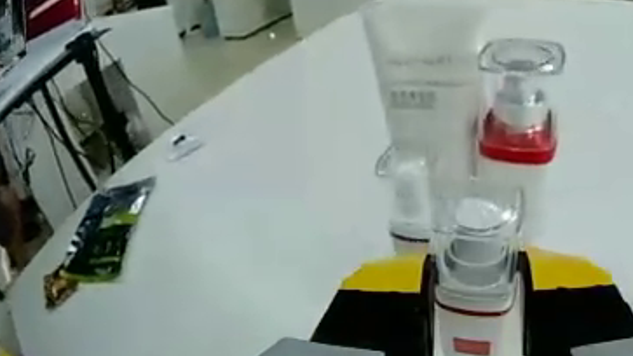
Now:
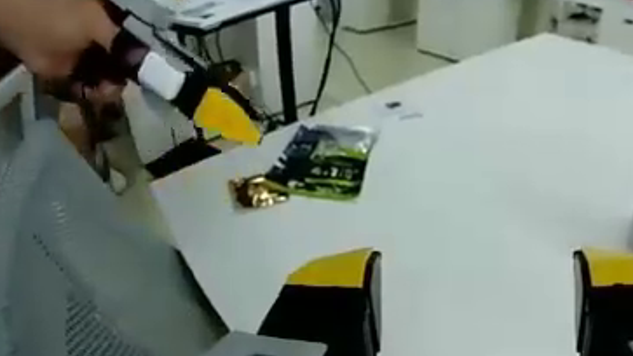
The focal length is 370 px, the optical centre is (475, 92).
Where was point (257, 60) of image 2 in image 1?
[136, 104]
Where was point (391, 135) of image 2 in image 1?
[167, 181]
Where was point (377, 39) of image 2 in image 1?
[258, 40]
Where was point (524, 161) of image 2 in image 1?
[296, 182]
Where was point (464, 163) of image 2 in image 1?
[226, 203]
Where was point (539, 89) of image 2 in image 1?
[351, 67]
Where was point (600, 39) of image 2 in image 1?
out of view
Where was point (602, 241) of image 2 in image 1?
hidden
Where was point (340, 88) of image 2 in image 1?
hidden
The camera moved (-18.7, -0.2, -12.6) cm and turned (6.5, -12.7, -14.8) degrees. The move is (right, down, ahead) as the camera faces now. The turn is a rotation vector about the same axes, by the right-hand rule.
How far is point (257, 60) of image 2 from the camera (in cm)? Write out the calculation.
Same point in image 1: (136, 104)
Lens distortion: too large to triangulate
Depth by eye ~ 172.6 cm
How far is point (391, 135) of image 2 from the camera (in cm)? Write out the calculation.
Same point in image 1: (167, 181)
Lens distortion: too large to triangulate
Depth by eye ~ 49.8 cm
